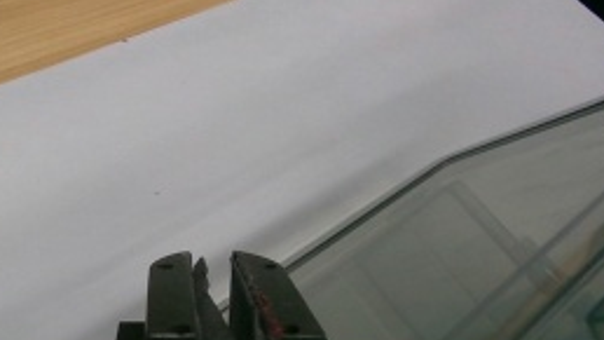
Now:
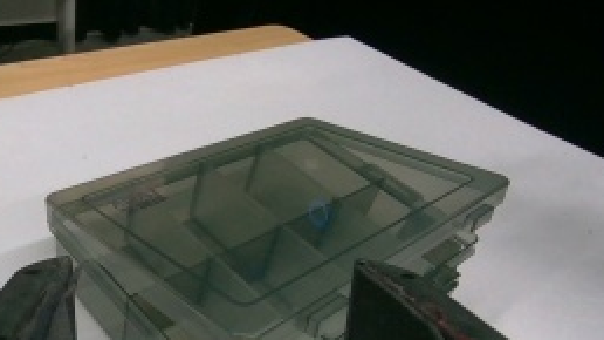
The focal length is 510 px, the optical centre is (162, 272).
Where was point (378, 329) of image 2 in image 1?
on the gripper
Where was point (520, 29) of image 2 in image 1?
out of view
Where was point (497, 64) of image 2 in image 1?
out of view
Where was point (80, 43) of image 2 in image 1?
out of view
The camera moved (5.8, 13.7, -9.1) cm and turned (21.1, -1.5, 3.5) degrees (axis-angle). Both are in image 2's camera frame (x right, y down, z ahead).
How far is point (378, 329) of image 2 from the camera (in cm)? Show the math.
Match in image 1: it moves with the camera, so can't triangulate
Depth by eye ≈ 8.9 cm
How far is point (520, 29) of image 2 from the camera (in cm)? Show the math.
Match in image 1: out of view, so can't triangulate
Depth by eye ≈ 70.3 cm
